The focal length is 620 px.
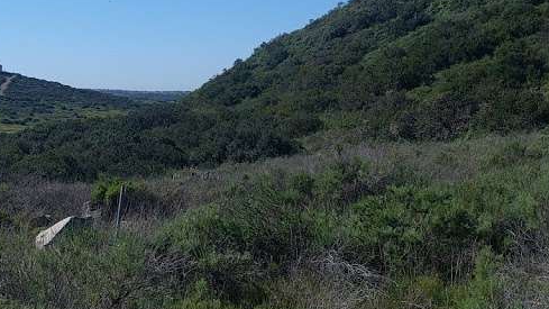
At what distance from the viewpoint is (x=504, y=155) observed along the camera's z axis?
12575mm

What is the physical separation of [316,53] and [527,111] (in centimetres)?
2071

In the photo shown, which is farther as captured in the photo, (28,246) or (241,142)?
(241,142)

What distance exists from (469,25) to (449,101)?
34.6 ft

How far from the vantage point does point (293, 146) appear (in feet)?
71.5

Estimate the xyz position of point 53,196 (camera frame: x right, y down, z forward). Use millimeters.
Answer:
(-5283, 999, 14427)

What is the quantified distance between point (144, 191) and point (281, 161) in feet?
17.4

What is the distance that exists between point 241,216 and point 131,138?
64.7 ft

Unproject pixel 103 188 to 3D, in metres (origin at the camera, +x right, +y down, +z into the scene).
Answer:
(-3.78, 0.75, 13.46)

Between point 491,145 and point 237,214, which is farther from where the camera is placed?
point 491,145

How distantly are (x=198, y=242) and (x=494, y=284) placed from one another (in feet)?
8.97

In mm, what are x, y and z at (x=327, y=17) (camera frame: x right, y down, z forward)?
(3975, -10618, 48123)

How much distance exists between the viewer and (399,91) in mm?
25757

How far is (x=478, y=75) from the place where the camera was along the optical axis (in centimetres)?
2416

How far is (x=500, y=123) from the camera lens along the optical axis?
19189mm

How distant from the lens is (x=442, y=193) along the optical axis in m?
7.76

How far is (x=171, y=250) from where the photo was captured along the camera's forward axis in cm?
594

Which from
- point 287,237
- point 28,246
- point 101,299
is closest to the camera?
point 101,299

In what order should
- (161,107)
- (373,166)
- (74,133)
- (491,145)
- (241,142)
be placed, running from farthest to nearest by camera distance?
(161,107) > (74,133) > (241,142) > (491,145) > (373,166)

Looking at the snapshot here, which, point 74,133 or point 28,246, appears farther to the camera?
point 74,133

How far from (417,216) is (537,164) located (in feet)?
16.0

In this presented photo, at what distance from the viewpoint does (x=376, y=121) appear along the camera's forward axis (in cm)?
2209

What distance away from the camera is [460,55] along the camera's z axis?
27394 millimetres
